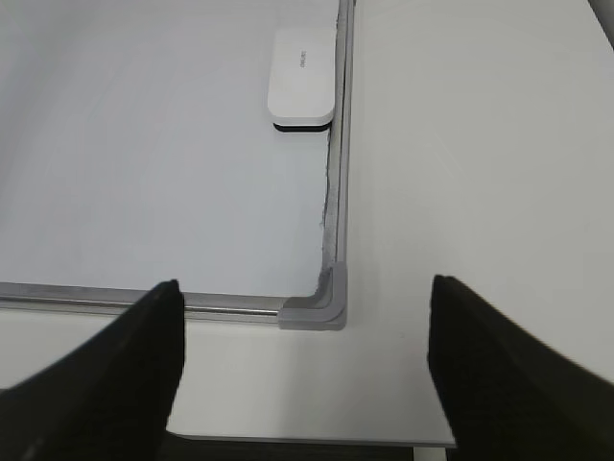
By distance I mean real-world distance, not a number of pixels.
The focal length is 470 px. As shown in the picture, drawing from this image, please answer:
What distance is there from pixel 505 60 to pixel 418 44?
0.088m

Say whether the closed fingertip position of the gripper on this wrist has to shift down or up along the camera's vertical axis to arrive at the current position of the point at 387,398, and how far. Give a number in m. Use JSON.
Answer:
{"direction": "down", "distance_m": 0.092}

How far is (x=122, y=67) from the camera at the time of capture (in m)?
0.496

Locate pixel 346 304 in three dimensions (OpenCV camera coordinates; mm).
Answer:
(26, 65, 332)

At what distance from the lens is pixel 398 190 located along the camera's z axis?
1.284 feet

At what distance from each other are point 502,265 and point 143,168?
1.001 ft

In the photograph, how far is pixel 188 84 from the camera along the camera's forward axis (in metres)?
0.475

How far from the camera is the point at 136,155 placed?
424mm

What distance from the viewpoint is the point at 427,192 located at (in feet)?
1.275

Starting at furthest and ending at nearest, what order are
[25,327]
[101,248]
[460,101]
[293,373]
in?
[460,101] → [101,248] → [25,327] → [293,373]

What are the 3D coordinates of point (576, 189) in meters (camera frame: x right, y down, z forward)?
(0.215, -0.019, 0.382)

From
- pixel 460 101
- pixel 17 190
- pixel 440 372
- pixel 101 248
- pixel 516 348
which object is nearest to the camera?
pixel 516 348

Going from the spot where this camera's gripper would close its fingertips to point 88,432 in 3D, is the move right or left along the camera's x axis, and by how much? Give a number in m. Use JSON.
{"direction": "left", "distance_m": 0.030}

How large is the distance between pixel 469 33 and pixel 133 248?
0.401 meters

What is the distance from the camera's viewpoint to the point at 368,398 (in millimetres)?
300

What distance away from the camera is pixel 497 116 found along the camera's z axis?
0.433 meters

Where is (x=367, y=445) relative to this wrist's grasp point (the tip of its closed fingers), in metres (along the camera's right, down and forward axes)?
(0.037, 0.115, 0.166)

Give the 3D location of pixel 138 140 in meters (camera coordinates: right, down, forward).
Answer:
(-0.157, -0.066, 0.434)

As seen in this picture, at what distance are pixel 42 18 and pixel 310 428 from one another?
21.56 inches

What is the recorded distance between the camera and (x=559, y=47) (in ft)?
1.582

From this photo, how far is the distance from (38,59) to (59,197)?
0.206 metres

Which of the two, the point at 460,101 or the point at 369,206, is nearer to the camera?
the point at 369,206

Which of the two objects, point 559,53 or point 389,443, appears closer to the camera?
point 389,443

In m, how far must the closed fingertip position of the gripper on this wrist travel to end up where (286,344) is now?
0.212

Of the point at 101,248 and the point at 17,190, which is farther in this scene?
the point at 17,190

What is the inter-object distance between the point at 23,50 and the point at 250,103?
27.8cm

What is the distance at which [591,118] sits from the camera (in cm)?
42.5
